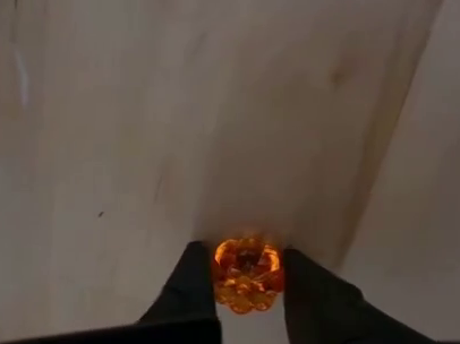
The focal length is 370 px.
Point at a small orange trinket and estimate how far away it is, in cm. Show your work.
Pixel: (246, 275)
Edge pixels: (244, 236), (252, 312)
Size in the image = √((252 − 244)² + (312 − 236)²) = 76 px
Real size ≈ 2.2 cm
Depth = focal length × real size / size in the image = 370 × 2.2 / 76 = 10.7 cm
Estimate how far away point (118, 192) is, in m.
0.11
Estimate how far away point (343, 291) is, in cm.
7.2
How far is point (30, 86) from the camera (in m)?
0.10
